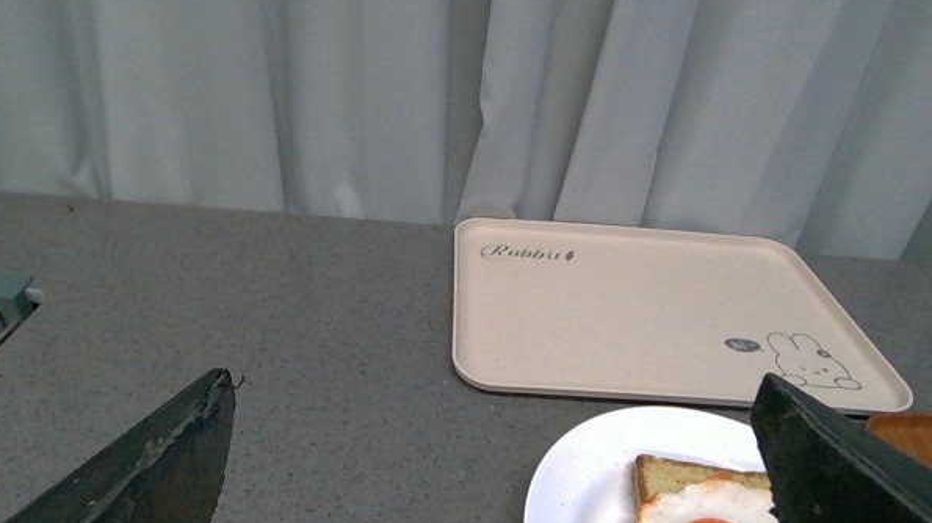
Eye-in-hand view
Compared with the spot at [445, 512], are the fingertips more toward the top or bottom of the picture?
top
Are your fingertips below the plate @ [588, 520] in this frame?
no
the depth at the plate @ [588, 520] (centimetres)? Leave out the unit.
38.1
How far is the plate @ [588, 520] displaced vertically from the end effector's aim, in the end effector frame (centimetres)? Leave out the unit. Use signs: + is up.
-25.3
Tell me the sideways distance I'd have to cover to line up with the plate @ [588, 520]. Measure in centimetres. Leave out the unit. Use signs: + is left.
-8.7
